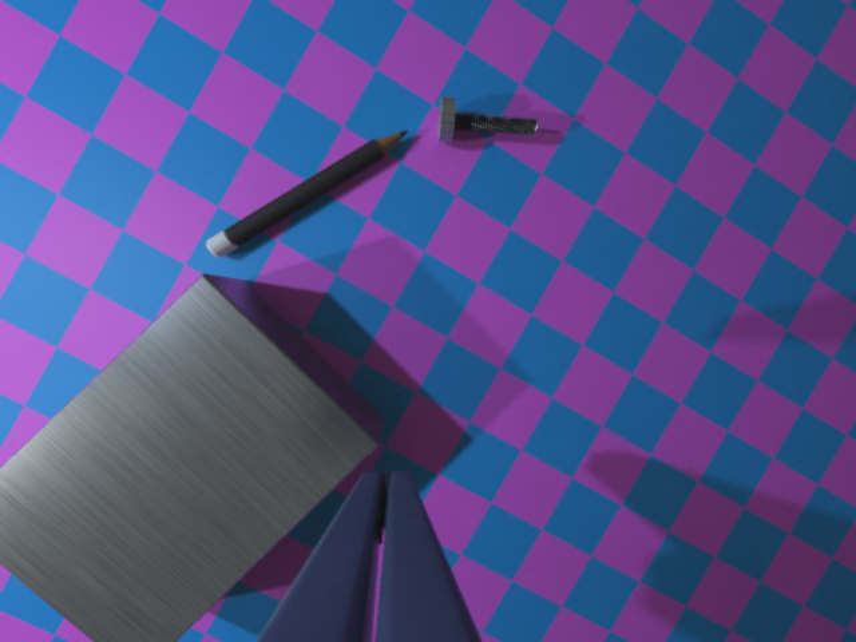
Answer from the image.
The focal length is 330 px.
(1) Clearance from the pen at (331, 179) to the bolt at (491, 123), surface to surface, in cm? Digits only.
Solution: 1.5
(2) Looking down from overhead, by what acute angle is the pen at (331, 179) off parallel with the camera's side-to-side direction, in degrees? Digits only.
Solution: 32
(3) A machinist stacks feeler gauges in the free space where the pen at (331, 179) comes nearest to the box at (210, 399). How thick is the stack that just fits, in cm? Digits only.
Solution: 1.4
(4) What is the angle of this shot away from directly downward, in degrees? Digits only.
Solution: 5
